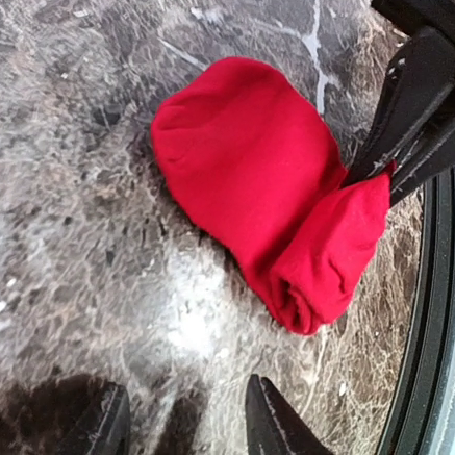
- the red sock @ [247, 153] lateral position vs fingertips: right: 2 centimeters
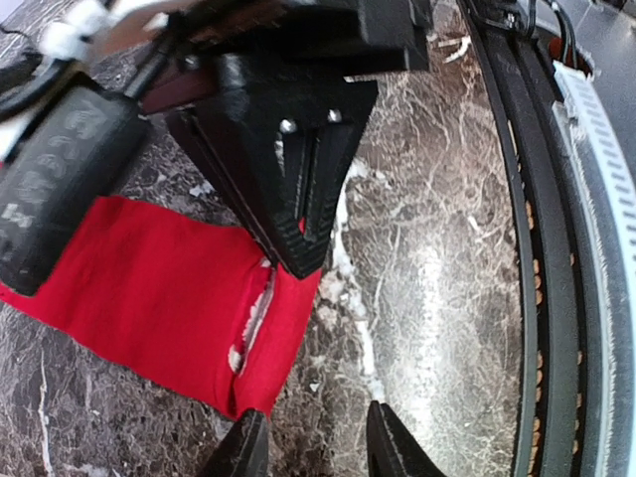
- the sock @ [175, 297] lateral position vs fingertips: left: 6 centimeters
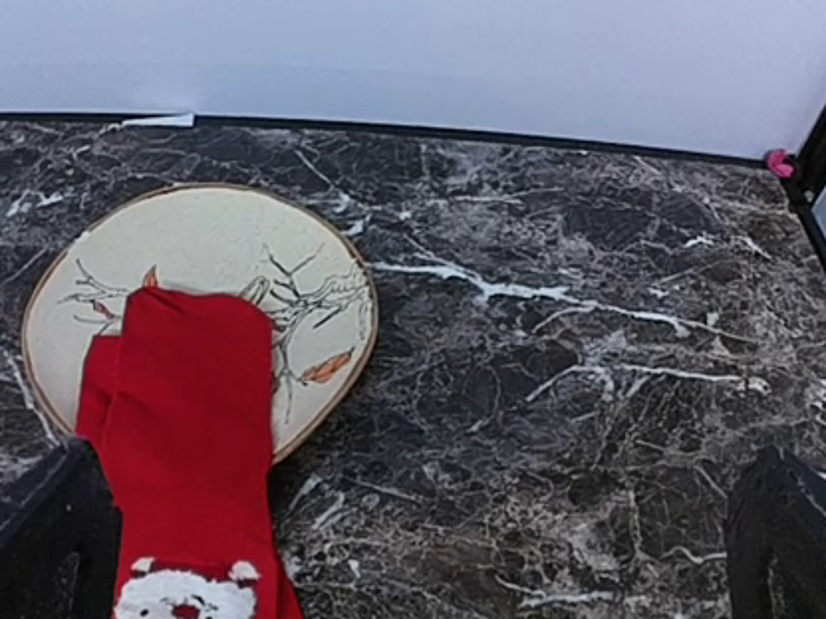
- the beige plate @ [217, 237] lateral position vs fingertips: left: 13 centimeters
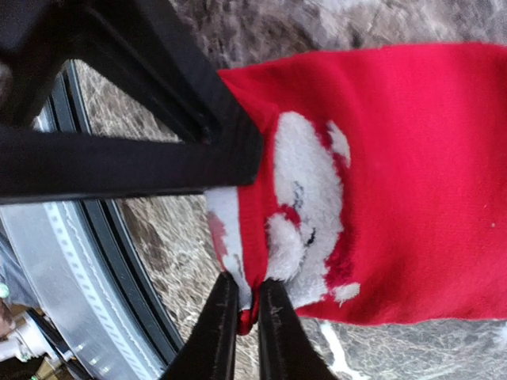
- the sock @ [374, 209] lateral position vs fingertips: right: 3 centimeters
